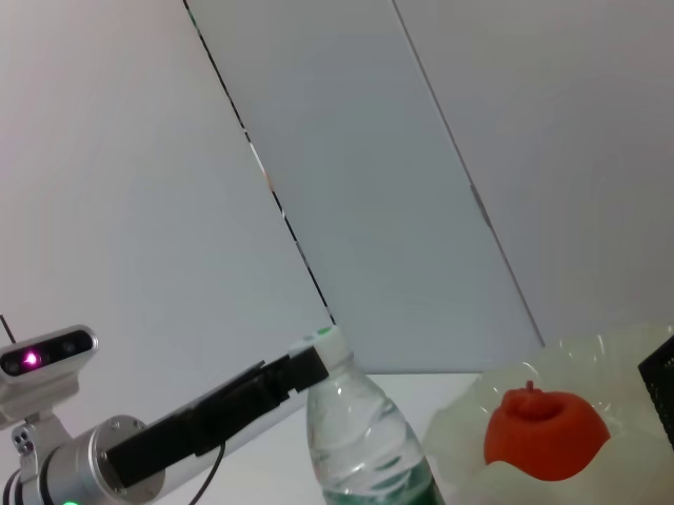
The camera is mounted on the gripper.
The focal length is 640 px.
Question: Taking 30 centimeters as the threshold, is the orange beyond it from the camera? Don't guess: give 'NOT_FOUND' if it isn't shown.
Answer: Yes

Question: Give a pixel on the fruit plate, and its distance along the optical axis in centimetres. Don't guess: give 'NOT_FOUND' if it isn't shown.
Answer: x=621, y=363, 52 centimeters

